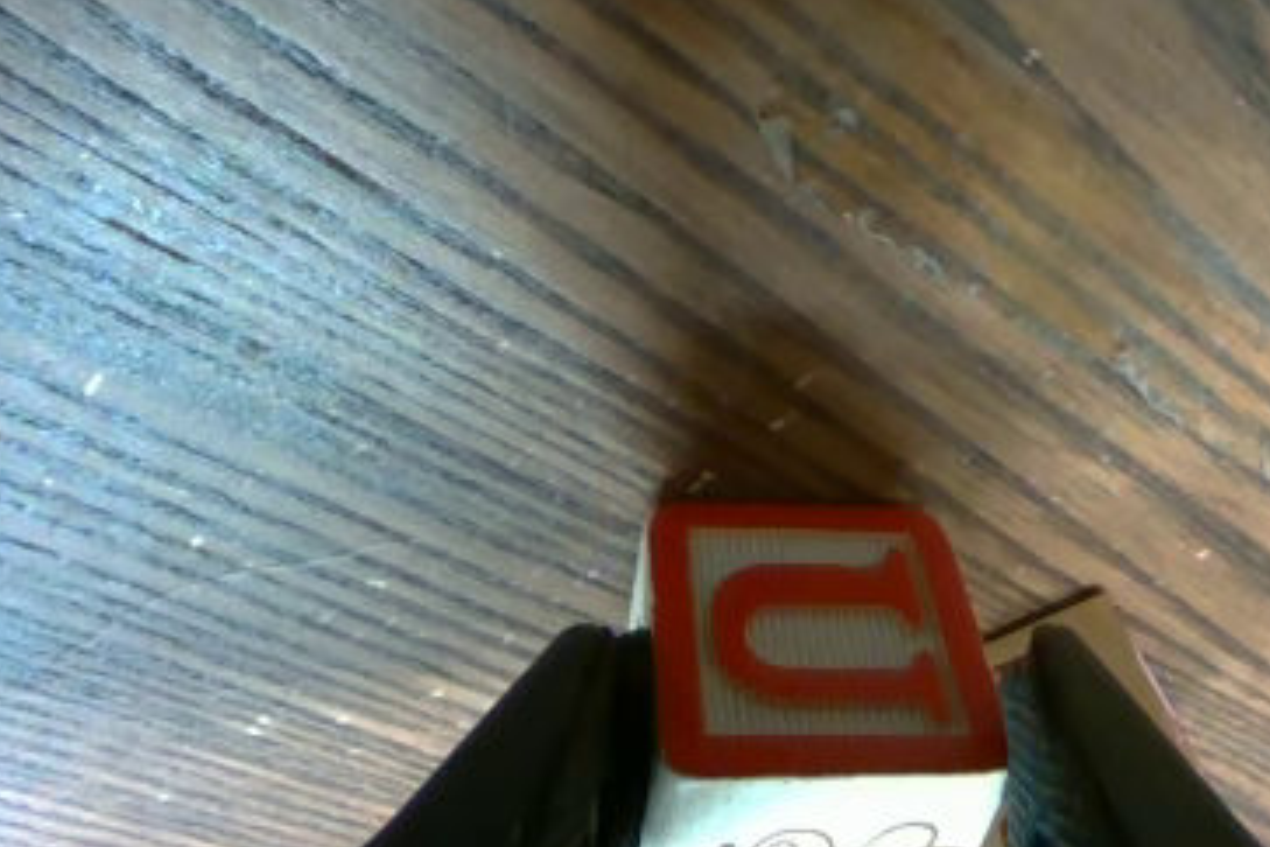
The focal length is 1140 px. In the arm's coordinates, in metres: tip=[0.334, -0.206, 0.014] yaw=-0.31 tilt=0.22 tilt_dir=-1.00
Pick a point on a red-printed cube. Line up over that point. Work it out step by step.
Red-printed cube: at (820, 656)
Where the gripper would land: (775, 690)
Error right in the picture: about 0.004 m
Error up in the picture: about 0.004 m
Picture right, in the arm's axes = (cos(yaw), sin(yaw)) = (cos(-0.31), sin(-0.31)) = (0.952, -0.305)
Picture up, in the arm's axes = (-sin(yaw), cos(yaw)) = (0.305, 0.952)
Move = error right * picture right + error up * picture up = 0.004 * (0.952, -0.305) + 0.004 * (0.305, 0.952) = (0.005, 0.003) m
Target = tip + move = (0.334, -0.206) + (0.005, 0.003) = (0.339, -0.203) m
Distance to move = sqrt(0.005^2 + 0.003^2) = 0.006 m
Lined up before the move (within 0.02 m)? 0.006 < 0.02, so yes
